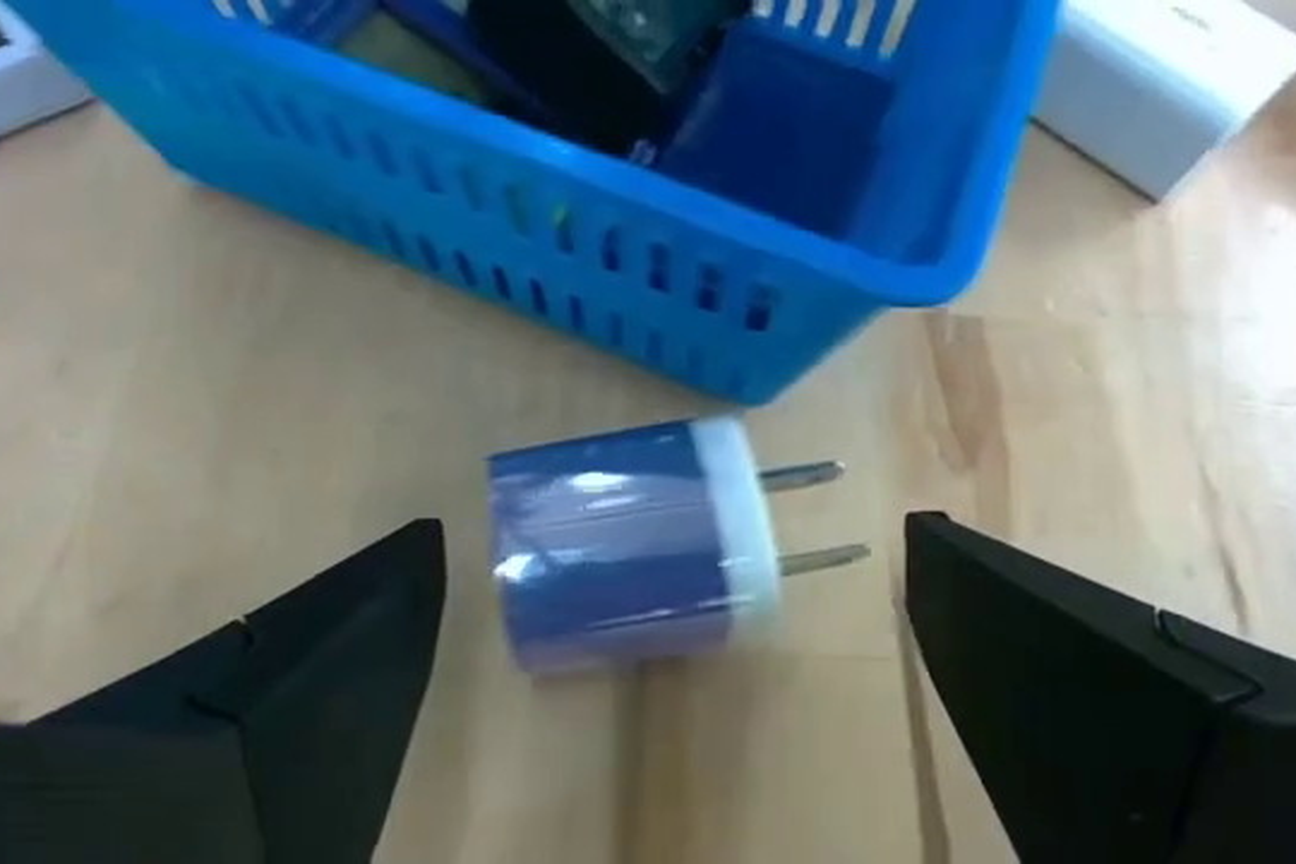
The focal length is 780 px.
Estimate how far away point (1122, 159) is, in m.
0.160
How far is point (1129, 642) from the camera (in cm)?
6.8
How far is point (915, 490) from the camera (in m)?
0.132
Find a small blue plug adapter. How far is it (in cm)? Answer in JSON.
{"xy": [627, 550], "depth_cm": 9.9}
